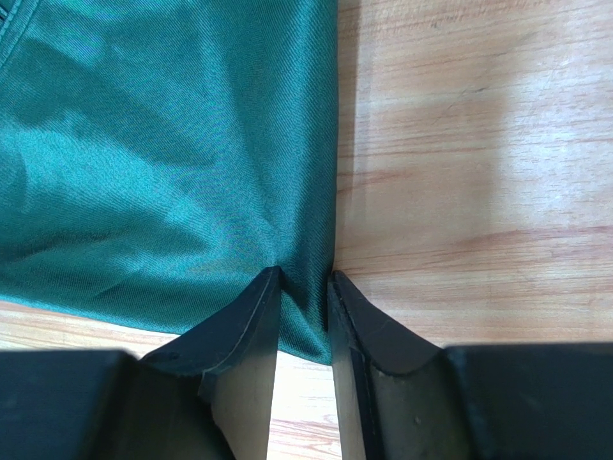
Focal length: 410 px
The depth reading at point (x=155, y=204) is 6.2 in.
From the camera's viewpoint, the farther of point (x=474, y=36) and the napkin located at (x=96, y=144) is the napkin located at (x=96, y=144).
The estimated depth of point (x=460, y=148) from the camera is 4.6 in.
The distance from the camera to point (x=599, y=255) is 4.6 in.
